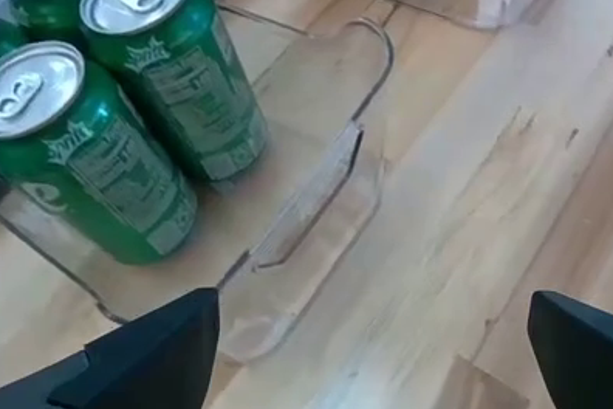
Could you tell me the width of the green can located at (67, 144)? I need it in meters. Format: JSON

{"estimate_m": 0.061}

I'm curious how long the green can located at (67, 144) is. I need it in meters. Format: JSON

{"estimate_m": 0.125}

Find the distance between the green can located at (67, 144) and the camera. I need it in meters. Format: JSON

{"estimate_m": 0.213}

